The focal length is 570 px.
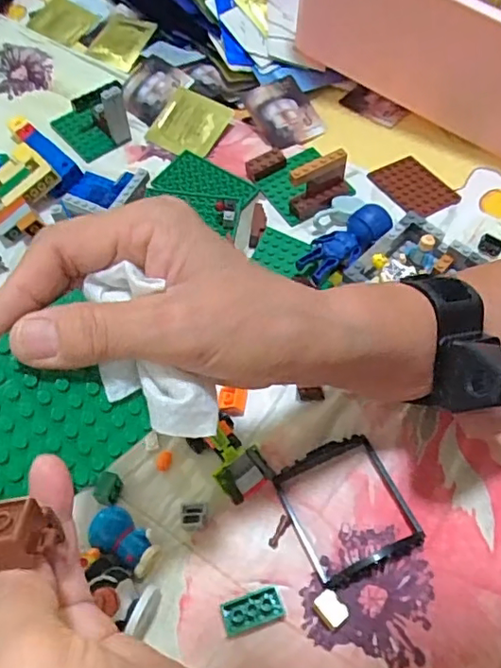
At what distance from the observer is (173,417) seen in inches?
8.50

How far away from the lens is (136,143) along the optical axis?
512mm

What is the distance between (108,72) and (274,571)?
1.585 ft

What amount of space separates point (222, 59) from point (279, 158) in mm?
132

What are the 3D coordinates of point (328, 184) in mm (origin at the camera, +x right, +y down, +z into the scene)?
(62, -118, 449)

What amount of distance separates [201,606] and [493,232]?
33.3cm

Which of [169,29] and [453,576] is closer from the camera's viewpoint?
[453,576]

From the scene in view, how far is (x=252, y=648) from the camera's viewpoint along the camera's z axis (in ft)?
0.971

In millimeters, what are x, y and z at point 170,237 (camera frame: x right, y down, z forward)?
(-31, -37, 219)

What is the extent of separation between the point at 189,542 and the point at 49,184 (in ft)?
1.006

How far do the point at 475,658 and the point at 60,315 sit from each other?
0.266 meters

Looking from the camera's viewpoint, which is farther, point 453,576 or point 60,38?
point 60,38

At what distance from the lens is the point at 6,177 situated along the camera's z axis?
0.465 meters

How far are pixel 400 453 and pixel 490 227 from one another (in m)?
0.199

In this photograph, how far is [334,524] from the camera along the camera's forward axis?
326mm

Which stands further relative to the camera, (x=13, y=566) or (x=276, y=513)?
(x=276, y=513)

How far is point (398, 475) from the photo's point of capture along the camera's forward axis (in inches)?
13.41

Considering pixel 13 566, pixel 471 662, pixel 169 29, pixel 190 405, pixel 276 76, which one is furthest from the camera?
pixel 169 29

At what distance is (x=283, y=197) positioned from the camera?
0.462 meters

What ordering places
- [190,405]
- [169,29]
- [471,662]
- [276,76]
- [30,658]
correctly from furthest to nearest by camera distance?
[169,29], [276,76], [471,662], [190,405], [30,658]

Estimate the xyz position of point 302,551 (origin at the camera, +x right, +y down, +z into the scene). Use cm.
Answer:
(3.0, 12.3, 31.9)

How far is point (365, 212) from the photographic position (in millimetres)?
415

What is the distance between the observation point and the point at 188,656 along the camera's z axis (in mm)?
296
